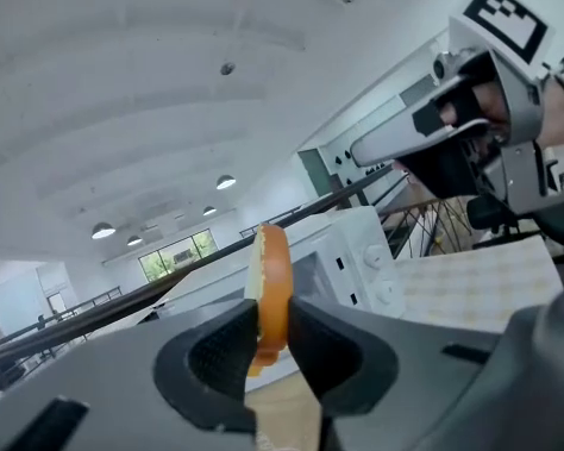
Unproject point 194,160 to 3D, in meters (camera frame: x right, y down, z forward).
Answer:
(-2.456, -1.819, 4.468)

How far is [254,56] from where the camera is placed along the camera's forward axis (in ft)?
7.390

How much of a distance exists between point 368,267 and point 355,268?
0.023 metres

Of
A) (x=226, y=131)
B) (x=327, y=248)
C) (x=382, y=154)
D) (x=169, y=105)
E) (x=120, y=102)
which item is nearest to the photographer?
(x=382, y=154)

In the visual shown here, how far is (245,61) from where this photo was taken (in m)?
2.294

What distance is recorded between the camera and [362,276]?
293 mm

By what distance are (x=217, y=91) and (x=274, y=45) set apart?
53.28 inches

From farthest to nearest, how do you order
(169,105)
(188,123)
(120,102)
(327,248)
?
(188,123)
(169,105)
(120,102)
(327,248)

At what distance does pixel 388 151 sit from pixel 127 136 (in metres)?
4.236

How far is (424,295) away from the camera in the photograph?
343 mm

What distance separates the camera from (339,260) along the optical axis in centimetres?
31.0

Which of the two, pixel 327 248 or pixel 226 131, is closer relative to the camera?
pixel 327 248

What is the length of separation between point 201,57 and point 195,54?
0.124 metres

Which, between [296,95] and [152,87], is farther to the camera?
[296,95]

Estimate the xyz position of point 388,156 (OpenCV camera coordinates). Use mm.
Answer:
(85, -53, 124)

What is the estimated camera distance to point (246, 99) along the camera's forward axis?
3332mm

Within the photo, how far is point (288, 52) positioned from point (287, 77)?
60.6 cm

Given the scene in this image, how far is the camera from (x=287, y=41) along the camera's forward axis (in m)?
2.069

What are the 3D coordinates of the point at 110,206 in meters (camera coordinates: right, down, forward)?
(-4.940, -0.432, 3.865)

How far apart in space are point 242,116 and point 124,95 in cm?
267.3

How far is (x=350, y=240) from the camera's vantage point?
290 mm

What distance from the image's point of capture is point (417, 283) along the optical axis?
393 mm

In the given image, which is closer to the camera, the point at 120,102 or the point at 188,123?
the point at 120,102
